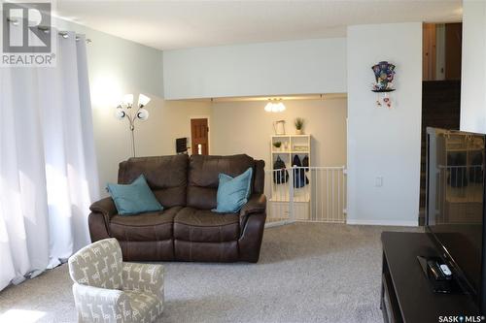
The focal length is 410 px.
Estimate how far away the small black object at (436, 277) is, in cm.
226.2
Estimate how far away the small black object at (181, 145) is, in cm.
725.4
